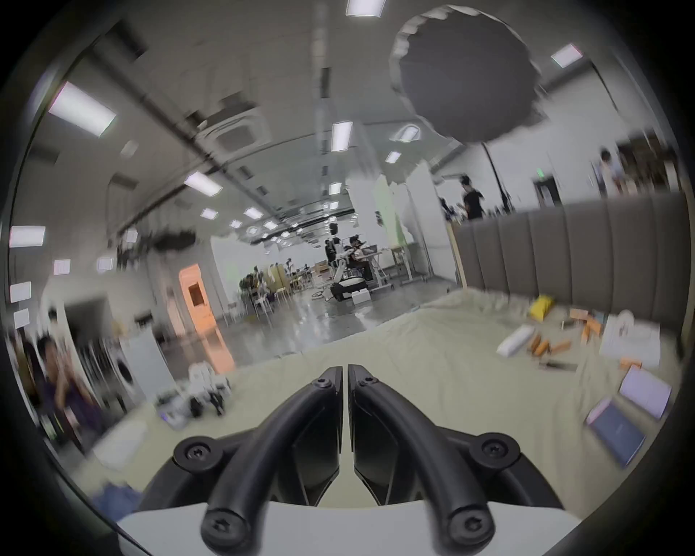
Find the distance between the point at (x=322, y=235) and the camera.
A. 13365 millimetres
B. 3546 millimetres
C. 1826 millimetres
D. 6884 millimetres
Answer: D
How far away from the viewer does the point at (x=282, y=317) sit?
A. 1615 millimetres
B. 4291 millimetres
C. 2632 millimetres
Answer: B
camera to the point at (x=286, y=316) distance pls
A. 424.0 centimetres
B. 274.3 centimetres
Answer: A
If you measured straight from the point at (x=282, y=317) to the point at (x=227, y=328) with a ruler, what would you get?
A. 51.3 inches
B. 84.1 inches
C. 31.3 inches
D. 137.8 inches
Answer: B
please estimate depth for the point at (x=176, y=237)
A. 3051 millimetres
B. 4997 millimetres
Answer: B
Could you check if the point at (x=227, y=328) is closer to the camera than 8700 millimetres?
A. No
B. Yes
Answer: B
